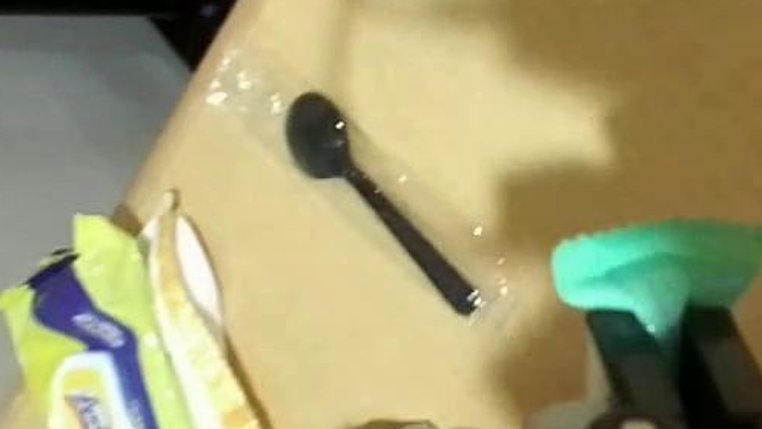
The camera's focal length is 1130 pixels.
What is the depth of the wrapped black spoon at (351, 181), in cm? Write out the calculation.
Physical span ~ 12.7 cm
Opposite edges: (292, 105), (443, 302)
Span in the image = sqrt((443 - 292)**2 + (302 - 105)**2) = 248 px
Distance from the camera = focal length * physical span / span in the image = 1130 * 12.7 / 248 = 57.9 cm
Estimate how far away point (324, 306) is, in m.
0.578
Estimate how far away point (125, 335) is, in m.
0.632
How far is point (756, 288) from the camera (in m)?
0.452
